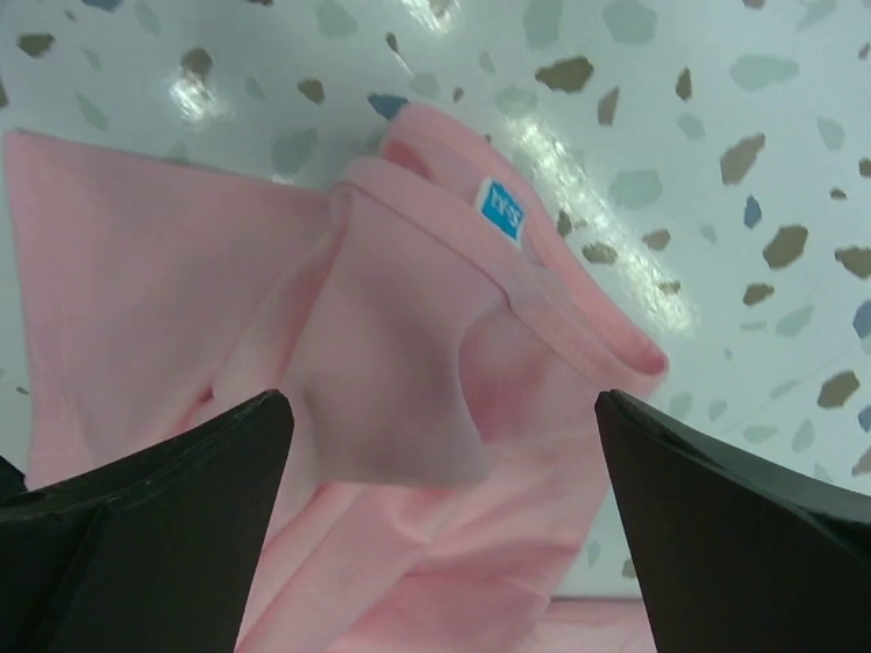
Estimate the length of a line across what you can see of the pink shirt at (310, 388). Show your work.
Actual span: about 28.0 cm
Endpoints: (33, 407), (667, 364)
Span in pixels = sqrt((667 - 33)^2 + (407 - 364)^2) = 635 px
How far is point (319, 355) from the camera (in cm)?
16.9
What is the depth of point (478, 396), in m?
0.21
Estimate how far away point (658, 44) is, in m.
0.19
